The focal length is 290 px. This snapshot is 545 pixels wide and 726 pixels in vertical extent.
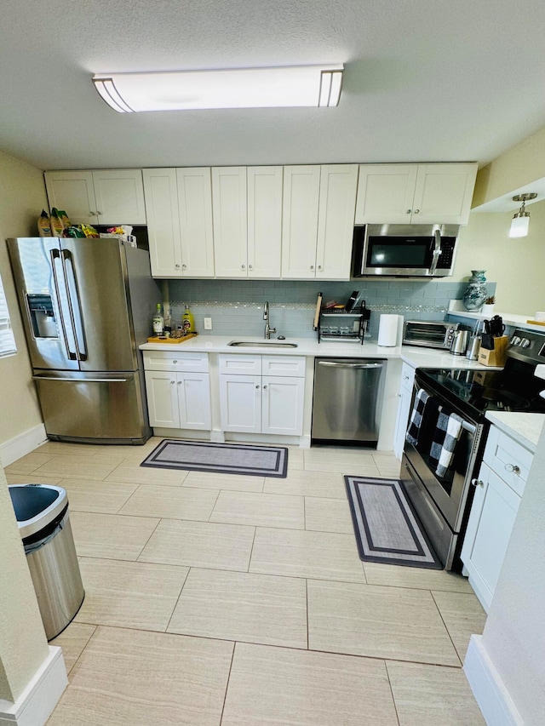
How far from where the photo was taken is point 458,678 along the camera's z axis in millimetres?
1102

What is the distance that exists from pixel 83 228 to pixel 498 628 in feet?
11.2

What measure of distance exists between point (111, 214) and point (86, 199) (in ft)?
0.83

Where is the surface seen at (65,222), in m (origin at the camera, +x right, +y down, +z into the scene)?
(-1.82, -1.23, 2.51)

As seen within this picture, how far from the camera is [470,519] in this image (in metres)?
1.38

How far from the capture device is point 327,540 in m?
1.70

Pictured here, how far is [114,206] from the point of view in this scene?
2615mm

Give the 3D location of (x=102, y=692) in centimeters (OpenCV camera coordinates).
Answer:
(-62, 121, 105)

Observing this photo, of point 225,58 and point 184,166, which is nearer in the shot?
point 225,58

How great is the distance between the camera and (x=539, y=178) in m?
1.82

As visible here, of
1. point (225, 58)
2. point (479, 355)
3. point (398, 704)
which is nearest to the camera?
point (398, 704)

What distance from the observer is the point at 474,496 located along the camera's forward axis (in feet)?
4.46

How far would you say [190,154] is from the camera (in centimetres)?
228

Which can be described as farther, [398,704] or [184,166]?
[184,166]

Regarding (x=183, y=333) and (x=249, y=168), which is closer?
(x=249, y=168)

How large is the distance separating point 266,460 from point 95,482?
1326 millimetres

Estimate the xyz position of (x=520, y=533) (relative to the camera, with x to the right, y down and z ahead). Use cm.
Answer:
(76, 52, 88)

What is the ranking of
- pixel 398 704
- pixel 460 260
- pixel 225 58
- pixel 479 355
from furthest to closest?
pixel 460 260
pixel 479 355
pixel 225 58
pixel 398 704

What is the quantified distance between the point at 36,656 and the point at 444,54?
110 inches

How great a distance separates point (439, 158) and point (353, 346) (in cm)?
161

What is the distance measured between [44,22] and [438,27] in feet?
5.10

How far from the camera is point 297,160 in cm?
235

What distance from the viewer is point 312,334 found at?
3035 mm
